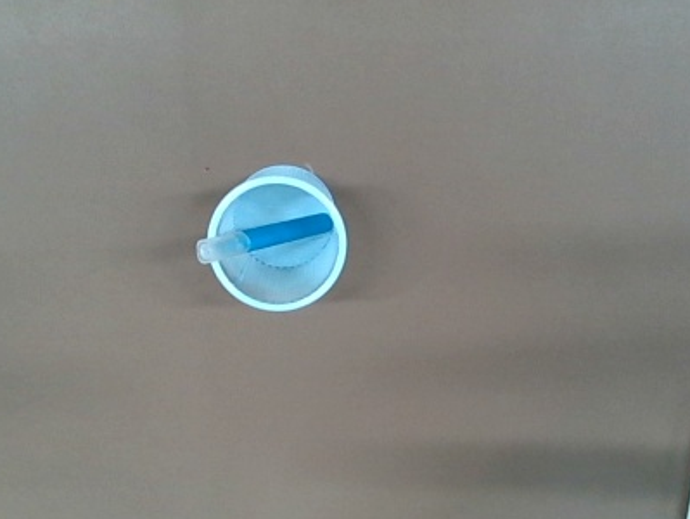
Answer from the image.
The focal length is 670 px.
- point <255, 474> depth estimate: 58.1 cm
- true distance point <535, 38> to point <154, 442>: 44.6 cm
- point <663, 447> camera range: 58.9 cm
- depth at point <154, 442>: 57.0 cm
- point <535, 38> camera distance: 50.3 cm
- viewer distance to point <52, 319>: 53.9 cm
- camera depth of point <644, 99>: 51.6 cm
